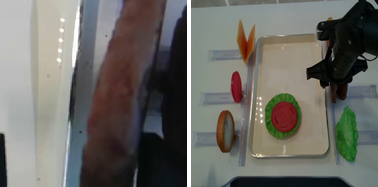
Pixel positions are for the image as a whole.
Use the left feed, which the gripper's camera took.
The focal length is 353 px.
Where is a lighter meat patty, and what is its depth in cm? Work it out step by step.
Position in the image: (117, 138)
Edge pixels: (92, 98), (139, 107)
Size in the image = √((139 - 92)² + (107 - 98)²) = 48 px
True size ≈ 1.4 cm
Distance = focal length × true size / size in the image = 353 × 1.4 / 48 = 10.3 cm
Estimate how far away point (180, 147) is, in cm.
14.5
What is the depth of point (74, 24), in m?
0.190
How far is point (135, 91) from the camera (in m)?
0.100
